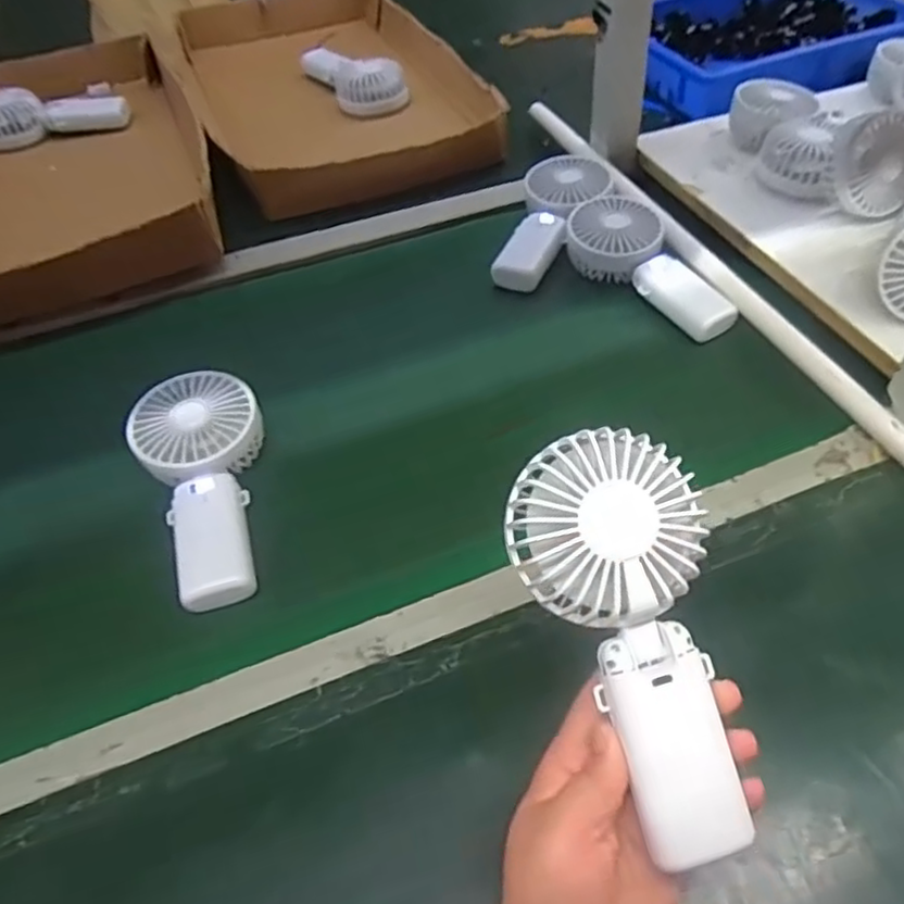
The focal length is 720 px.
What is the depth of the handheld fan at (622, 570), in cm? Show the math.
Edge pixels: (560, 438), (750, 844)
Real span ≈ 19.3 cm
Span in pixels = √((750 - 560)² + (844 - 438)²) = 448 px
Depth = focal length × real span / span in pixels = 720 × 19.3 / 448 = 31.0 cm
